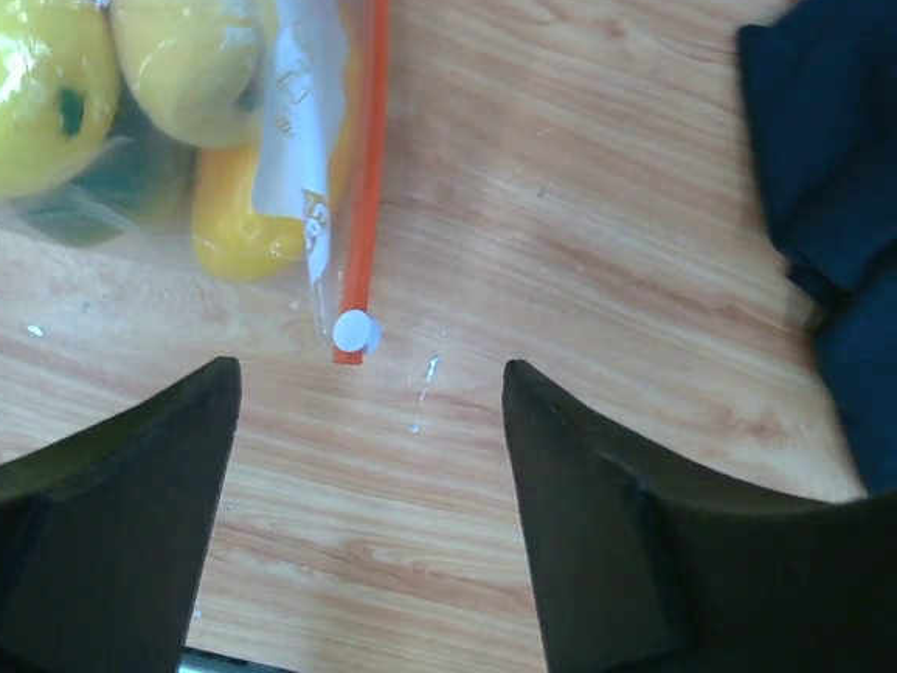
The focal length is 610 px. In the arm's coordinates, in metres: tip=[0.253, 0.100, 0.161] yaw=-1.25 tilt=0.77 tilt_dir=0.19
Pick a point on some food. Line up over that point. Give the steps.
Food: at (13, 79)
Spot straight below the gripper: (343, 305)
Offset right in the image ≈ -0.097 m
Offset up in the image ≈ 0.078 m
Image right, in the arm's axes = (cos(yaw), sin(yaw)) = (cos(-1.25), sin(-1.25)) = (0.315, -0.949)
Image up, in the arm's axes = (-sin(yaw), cos(yaw)) = (0.949, 0.315)
Move = offset right × image right + offset up × image up = -0.097 × (0.315, -0.949) + 0.078 × (0.949, 0.315) = (0.043, 0.117) m
New position = tip + move = (0.253, 0.100) + (0.043, 0.117) = (0.296, 0.217) m
Length of the move = √(0.043² + 0.117²) = 0.125 m
Lined up to begin with (within 0.02 m)? 0.125 ≥ 0.02, so no
